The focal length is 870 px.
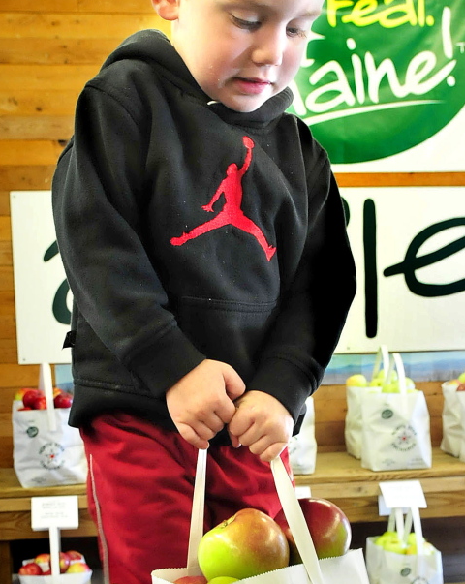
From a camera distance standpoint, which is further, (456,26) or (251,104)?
(456,26)

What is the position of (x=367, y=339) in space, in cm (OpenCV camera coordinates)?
(47, 17, 303)

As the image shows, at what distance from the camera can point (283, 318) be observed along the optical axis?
109 centimetres

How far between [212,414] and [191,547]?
0.44ft

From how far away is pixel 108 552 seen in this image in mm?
1043

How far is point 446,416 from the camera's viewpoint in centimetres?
294

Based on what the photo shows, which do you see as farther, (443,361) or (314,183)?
(443,361)

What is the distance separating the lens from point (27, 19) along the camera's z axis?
2.85 m

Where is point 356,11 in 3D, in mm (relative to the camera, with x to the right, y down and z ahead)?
(430, -970, 2997)

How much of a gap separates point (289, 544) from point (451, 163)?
7.95ft

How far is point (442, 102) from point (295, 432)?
2258 mm

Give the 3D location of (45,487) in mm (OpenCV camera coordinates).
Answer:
(-565, 590, 2611)

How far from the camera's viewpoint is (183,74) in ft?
3.42

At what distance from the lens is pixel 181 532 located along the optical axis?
98 cm

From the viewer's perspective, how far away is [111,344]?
0.94 meters

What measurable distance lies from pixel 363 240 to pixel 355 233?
0.13 ft

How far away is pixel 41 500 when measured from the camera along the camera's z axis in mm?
2556

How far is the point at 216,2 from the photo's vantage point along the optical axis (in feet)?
3.02

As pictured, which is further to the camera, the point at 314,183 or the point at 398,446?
the point at 398,446

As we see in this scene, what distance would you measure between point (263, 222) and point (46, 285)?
1.93m

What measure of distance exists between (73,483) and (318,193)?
1754 millimetres
